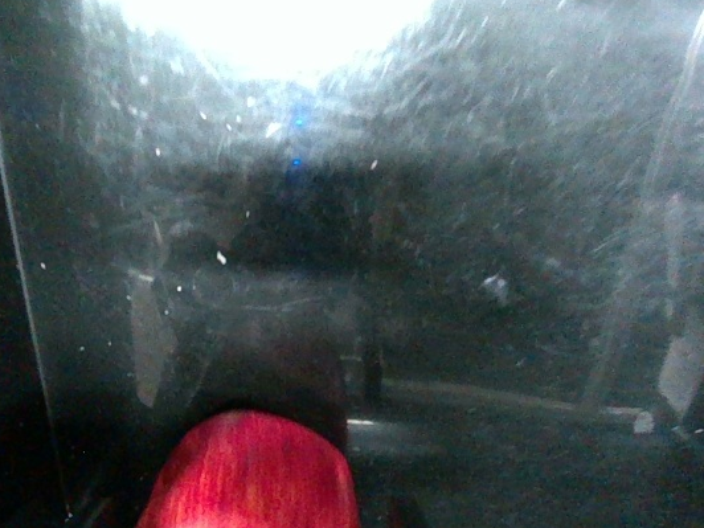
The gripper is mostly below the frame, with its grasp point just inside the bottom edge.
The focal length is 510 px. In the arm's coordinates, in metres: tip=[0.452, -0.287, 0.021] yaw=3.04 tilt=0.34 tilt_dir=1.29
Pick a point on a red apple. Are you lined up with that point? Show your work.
Red apple: pixel (244, 519)
Where the gripper would land: (252, 511)
Error right in the image ~ 0.001 m
Error up in the image ~ 0.018 m
Image right, in the arm's axes = (cos(yaw), sin(yaw)) = (cos(3.04), sin(3.04)) = (-0.995, 0.101)
Image up, in the arm's axes = (-sin(yaw), cos(yaw)) = (-0.101, -0.995)
Move = error right * image right + error up * image up = 0.001 * (-0.995, 0.101) + 0.018 * (-0.101, -0.995) = (-0.003, -0.018) m
New position = tip + move = (0.452, -0.287) + (-0.003, -0.018) = (0.449, -0.305) m
Length of the move = sqrt((-0.003)**2 + (-0.018)**2) = 0.018 m
Lined up (within 0.02 m)? 0.018 < 0.02, so yes
